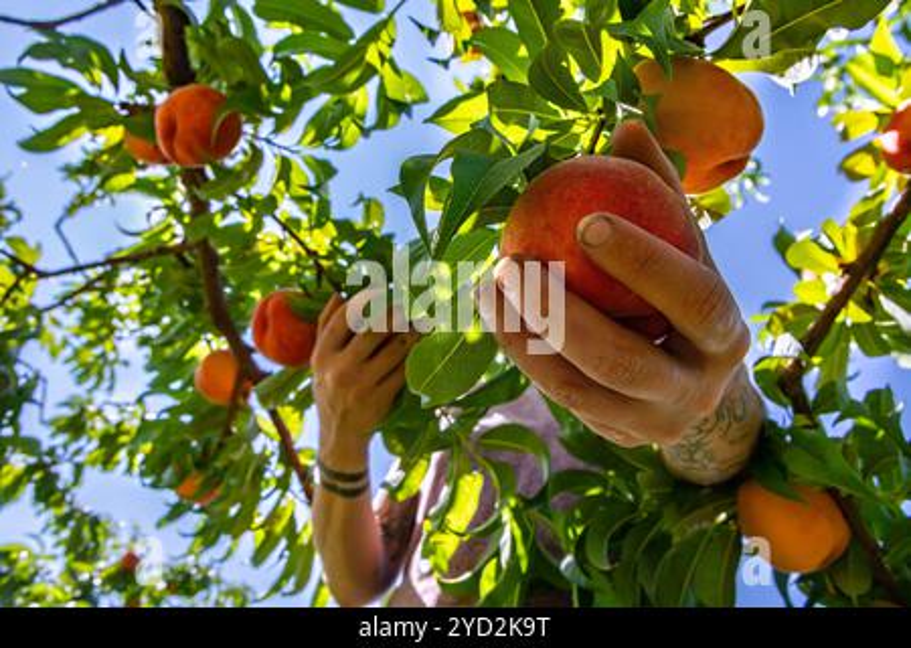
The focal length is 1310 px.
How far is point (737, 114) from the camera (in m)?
0.641
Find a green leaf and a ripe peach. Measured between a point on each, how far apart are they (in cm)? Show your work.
Green leaf: at (478, 187), depth: about 53.2 cm
Ripe peach: at (588, 197), depth: about 55.0 cm
Gap across the image: about 4.6 cm
Depth gap = 55.0 - 53.2 = 1.8 cm
Distance = sqrt(gap across the image^2 + depth gap^2) = sqrt(4.6^2 + 1.8^2) = 4.9 cm
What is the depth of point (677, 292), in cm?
52.7
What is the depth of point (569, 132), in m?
0.632
